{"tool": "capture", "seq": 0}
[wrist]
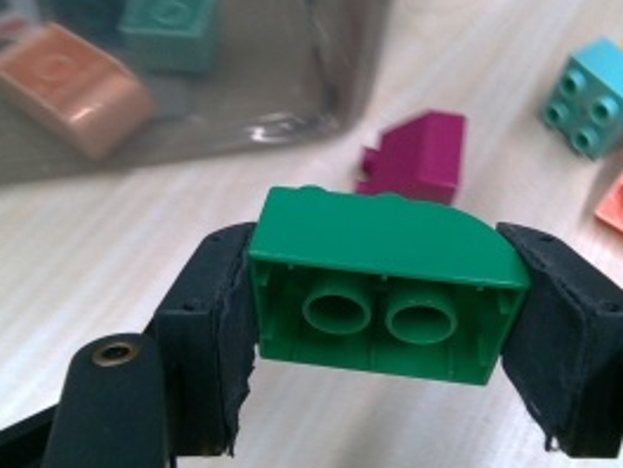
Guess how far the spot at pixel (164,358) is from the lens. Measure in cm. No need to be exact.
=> 7cm
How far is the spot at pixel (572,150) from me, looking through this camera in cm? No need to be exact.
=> 21cm
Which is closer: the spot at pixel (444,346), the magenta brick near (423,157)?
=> The spot at pixel (444,346)
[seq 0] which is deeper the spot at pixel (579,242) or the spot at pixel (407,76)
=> The spot at pixel (407,76)
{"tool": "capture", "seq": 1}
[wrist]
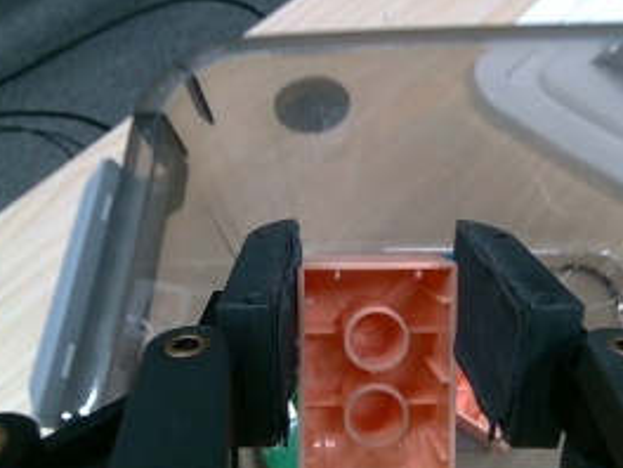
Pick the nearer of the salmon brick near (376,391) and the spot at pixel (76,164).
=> The salmon brick near (376,391)
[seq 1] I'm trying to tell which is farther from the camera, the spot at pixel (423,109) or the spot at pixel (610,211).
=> The spot at pixel (610,211)
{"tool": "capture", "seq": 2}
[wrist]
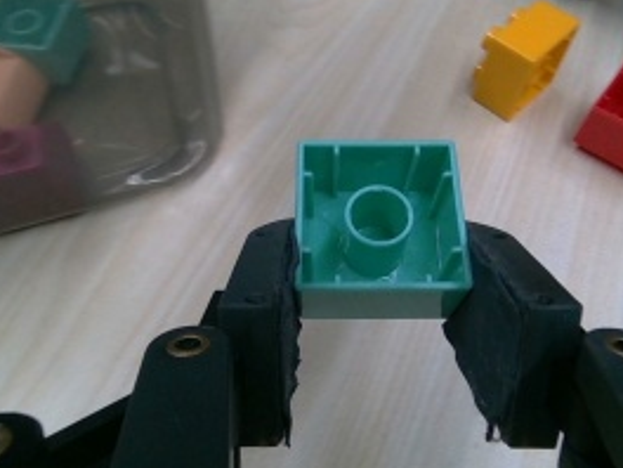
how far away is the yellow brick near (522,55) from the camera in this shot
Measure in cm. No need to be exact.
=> 18cm
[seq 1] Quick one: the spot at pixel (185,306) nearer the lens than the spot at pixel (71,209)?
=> Yes
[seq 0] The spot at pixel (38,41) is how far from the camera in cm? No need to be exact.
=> 19cm
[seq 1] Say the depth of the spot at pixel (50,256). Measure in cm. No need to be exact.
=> 30cm
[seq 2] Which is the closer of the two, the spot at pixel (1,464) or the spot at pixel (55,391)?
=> The spot at pixel (1,464)
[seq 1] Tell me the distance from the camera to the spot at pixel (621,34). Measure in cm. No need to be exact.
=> 17cm
